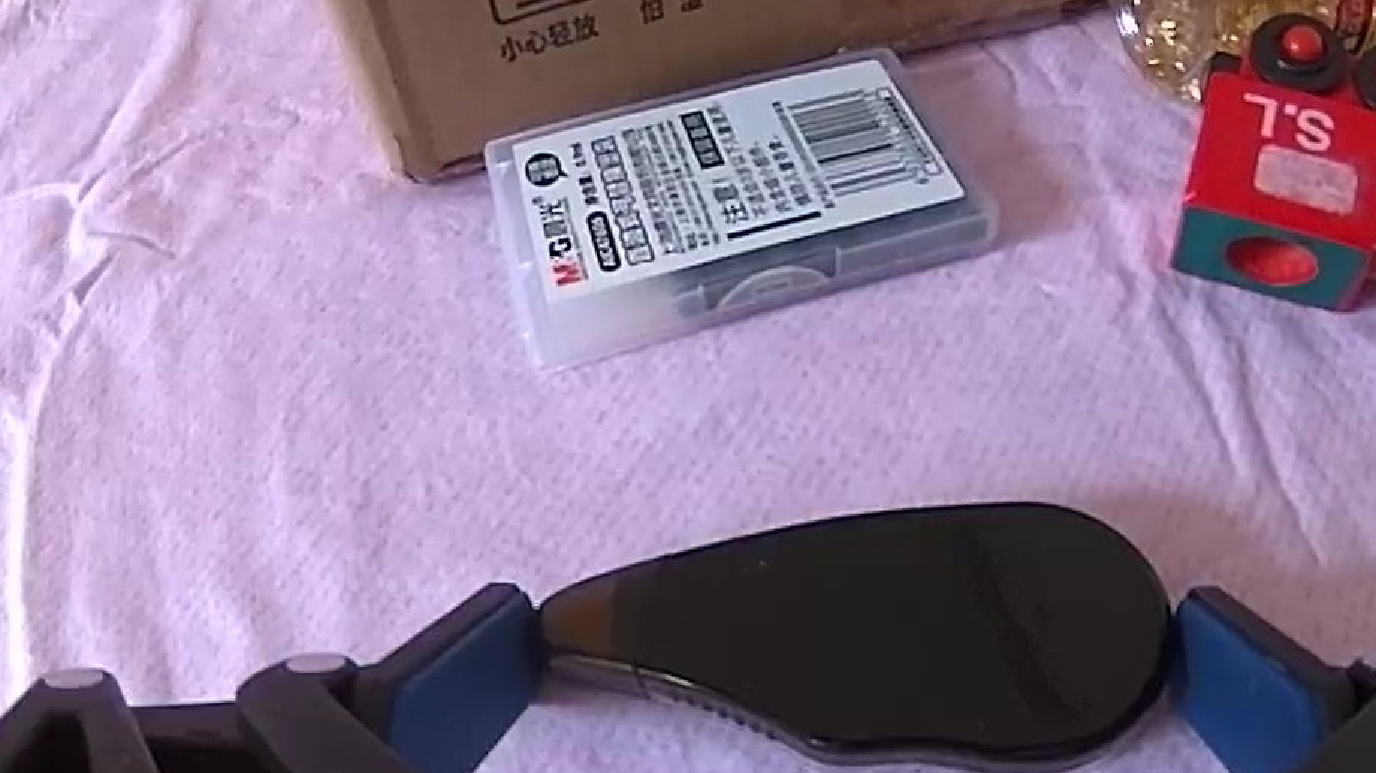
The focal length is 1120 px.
Would swinging the camera right bring the black teardrop-shaped case seen at x=989, y=639 closer to the middle of the image?
(A) yes
(B) no
A
If the pink cloth seen at x=159, y=389 were pushed a little toward the left edge of the frame, would it get farther from the centre?
(A) yes
(B) no
A
